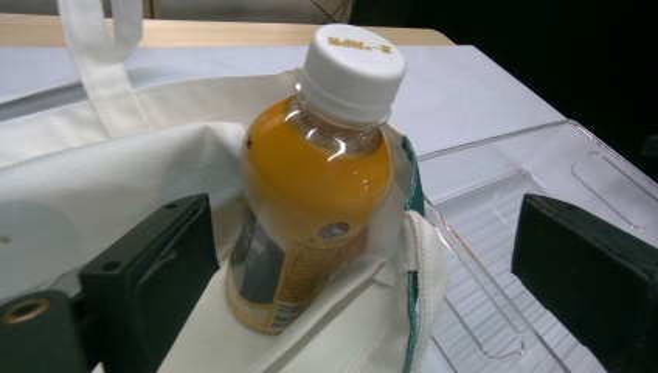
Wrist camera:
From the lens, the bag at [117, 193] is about 143 millimetres away.
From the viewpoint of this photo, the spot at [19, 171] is 127 millimetres away.
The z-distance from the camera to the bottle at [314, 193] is 106 millimetres.
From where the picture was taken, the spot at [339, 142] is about 105 millimetres away.
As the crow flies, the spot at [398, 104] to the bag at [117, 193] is 333 millimetres.
